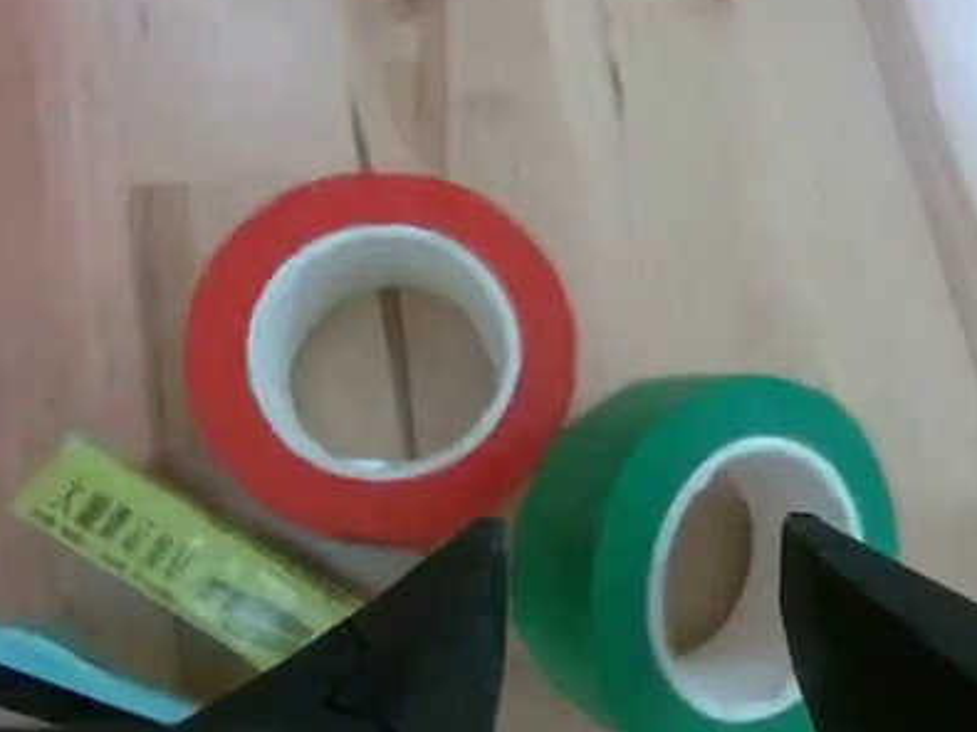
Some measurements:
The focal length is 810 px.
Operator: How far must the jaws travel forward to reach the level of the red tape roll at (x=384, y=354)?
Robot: The gripper's remaining advance to be level with the red tape roll at (x=384, y=354) is 0.051 m.
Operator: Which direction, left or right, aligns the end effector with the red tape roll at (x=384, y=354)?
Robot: With respect to the fingers, the red tape roll at (x=384, y=354) is located on the left.
